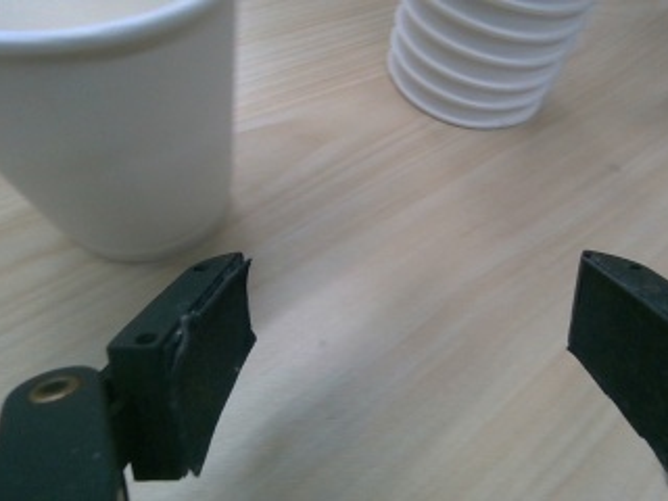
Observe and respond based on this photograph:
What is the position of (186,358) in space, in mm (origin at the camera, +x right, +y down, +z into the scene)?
(-23, 17, 73)

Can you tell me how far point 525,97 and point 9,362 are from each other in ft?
0.75

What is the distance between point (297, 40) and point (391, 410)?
199 millimetres

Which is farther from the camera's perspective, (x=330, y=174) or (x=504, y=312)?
(x=330, y=174)

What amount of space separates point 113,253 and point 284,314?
6.2 cm

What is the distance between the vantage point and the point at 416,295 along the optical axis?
0.552ft

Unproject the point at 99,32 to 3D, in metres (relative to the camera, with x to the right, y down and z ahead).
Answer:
(-0.043, -0.040, 0.086)

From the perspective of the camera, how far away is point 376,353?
0.507 ft

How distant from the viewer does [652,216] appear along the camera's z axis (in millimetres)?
203

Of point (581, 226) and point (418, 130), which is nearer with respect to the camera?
point (581, 226)

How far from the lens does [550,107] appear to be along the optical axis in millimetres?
240

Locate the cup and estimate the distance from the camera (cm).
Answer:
(90, 126), 10.3 cm

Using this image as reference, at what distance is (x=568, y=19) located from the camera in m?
0.18

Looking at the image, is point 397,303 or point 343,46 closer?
point 397,303

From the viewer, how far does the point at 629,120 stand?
243 millimetres

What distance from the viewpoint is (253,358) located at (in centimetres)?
15.0

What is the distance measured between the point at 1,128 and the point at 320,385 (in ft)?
0.35

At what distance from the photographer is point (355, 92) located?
0.23m
